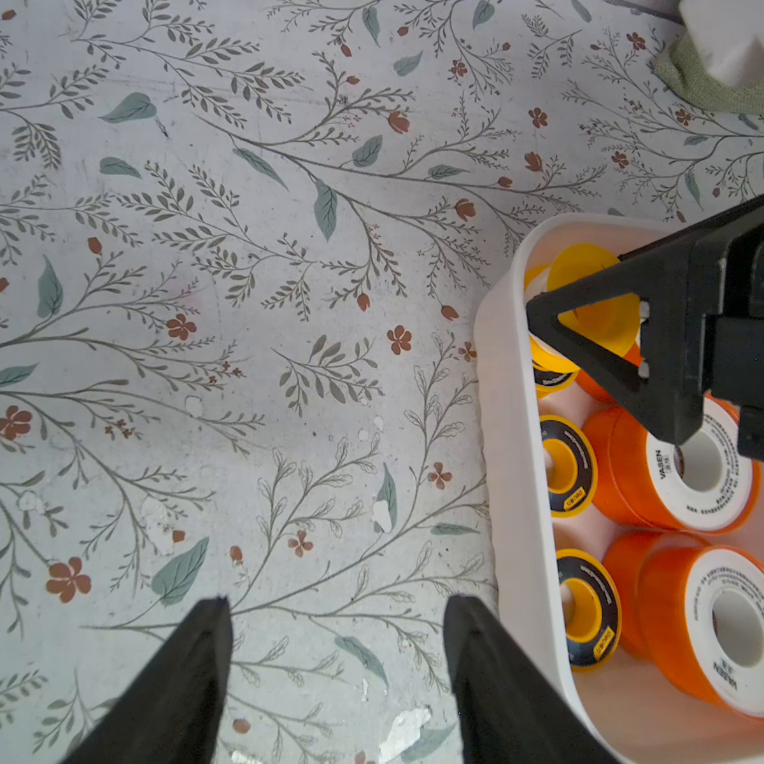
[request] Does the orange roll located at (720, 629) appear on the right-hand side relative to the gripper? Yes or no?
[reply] Yes
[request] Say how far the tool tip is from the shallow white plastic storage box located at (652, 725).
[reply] ~209 millimetres
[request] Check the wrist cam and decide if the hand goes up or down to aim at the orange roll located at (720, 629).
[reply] Down
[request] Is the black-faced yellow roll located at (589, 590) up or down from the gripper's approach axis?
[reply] Down
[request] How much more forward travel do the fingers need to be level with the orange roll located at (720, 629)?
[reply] ~81 millimetres
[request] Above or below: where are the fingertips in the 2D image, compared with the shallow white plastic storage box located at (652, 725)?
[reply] Above
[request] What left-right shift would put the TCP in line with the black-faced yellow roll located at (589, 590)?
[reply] 128 millimetres right
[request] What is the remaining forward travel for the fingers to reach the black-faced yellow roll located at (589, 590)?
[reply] ~94 millimetres
